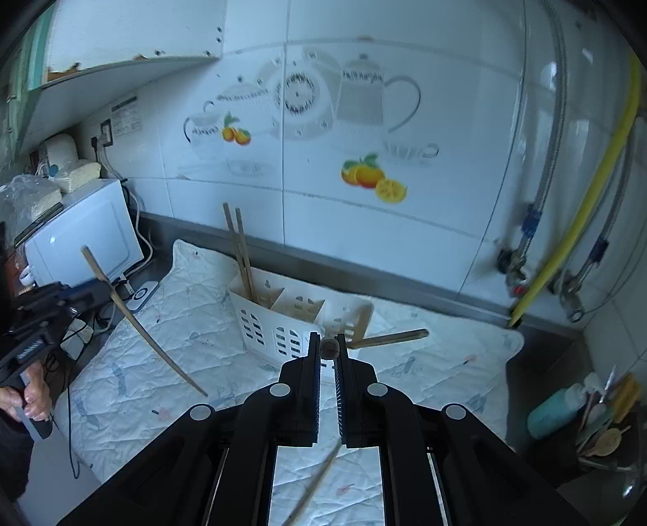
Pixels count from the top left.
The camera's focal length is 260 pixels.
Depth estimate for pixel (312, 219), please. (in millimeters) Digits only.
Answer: 428
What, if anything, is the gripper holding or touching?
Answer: Apparently a wooden stick
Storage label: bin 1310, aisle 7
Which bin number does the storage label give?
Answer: The label gives bin 1310.
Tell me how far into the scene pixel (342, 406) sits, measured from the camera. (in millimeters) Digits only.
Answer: 74
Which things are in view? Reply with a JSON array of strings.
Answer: ["black gripper", "white perforated caddy", "wooden sticks", "quilted mat", "tiled wall with printed fruit and crockery", "yellow pipe", "grey hoses", "kitchen utensils", "teal bottle", "power cables", "person's hand", "wall cabinet"]
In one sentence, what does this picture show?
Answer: A black two-jawed gripper reaches over a kitchen counter where a white perforated caddy and wooden sticks sit on a quilted mat, in front of a tiled wall.
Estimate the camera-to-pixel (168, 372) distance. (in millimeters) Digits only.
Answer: 353
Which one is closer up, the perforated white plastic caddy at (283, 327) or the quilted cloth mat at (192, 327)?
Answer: perforated white plastic caddy
